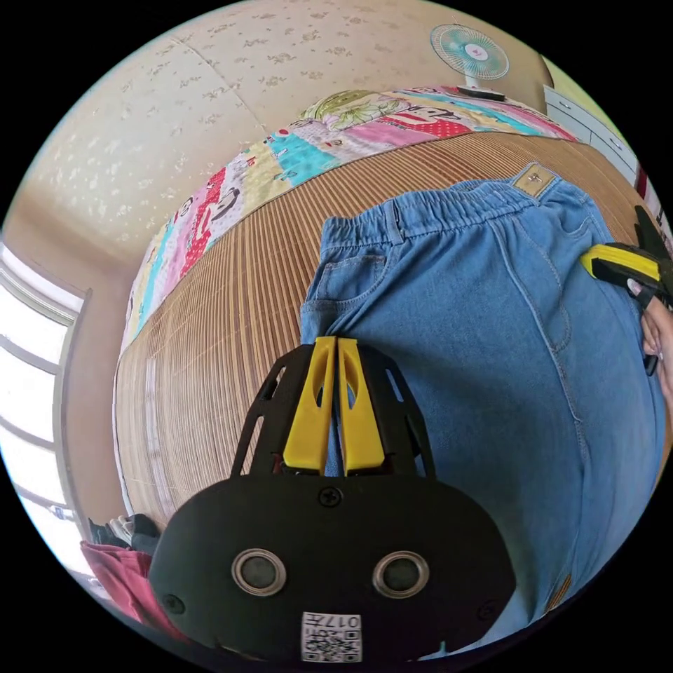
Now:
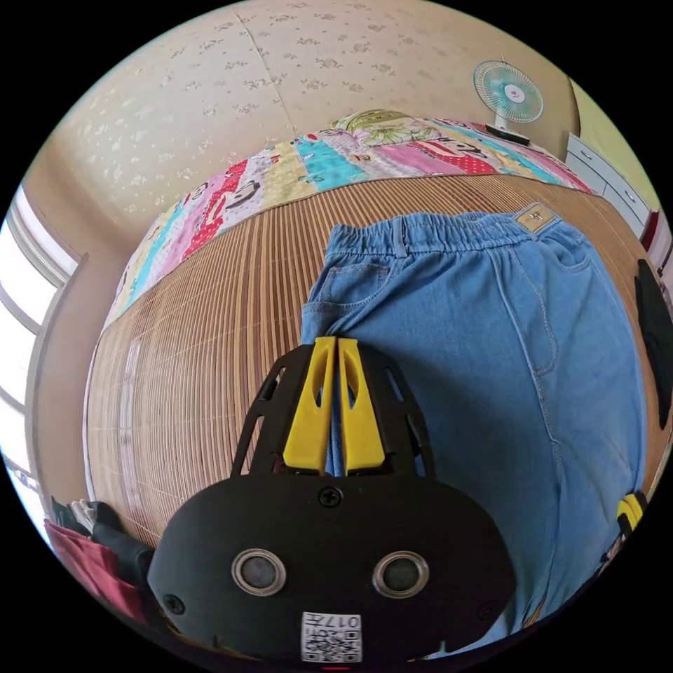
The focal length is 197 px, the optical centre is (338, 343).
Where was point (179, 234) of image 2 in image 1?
[174, 252]
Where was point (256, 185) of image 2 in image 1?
[236, 192]
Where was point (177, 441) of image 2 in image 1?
[197, 444]
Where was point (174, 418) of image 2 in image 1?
[191, 424]
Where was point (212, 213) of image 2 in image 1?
[200, 227]
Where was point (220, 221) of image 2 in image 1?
[208, 233]
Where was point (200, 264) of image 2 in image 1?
[196, 278]
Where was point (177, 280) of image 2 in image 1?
[178, 297]
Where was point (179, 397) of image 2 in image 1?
[193, 404]
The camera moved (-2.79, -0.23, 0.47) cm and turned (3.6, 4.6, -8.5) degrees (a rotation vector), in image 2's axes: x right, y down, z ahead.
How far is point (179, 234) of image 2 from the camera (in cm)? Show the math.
In image 1: (174, 252)
Lens distortion: too large to triangulate
Estimated depth ≈ 41.9 cm
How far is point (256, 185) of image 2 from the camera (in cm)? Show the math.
In image 1: (236, 192)
Lens distortion: too large to triangulate
Estimated depth ≈ 39.6 cm
